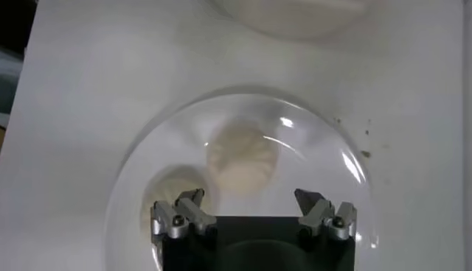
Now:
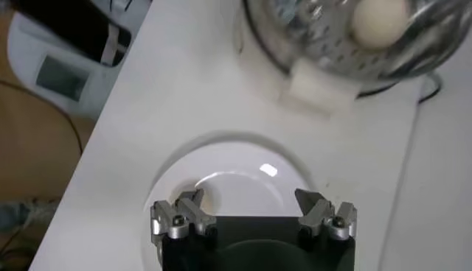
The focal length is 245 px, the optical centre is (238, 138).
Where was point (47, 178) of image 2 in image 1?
hidden
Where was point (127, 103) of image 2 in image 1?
[57, 75]
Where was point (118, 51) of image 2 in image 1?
hidden
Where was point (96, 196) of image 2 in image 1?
[39, 218]
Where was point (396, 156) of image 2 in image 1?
[450, 74]
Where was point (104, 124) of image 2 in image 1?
[28, 112]
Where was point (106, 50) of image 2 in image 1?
hidden
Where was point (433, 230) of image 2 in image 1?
out of view
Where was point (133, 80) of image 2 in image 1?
[60, 41]
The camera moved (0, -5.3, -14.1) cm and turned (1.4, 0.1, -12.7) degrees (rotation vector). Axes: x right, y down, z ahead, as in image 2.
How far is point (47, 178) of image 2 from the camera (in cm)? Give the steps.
In image 1: hidden, so can't triangulate
Depth by eye ≈ 106.9 cm
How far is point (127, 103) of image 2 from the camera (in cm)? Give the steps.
In image 1: (57, 75)
Lens distortion: small
Corrected for the turn = (57, 75) rotated by (-1.4, -0.1, 12.7) degrees = (75, 43)
Shift in y = 43 − 103 = -60 px
Pixels from centre = 43 − 138 = -95 px
Depth = (focal length × move down − pixels from centre × move ahead) / shift = (245 × (-5.3) − (-95) × (-14.1)) / (-60) = (-1298.5 − 1339.5) / (-60) = -2638 / (-60) = 44.0 cm
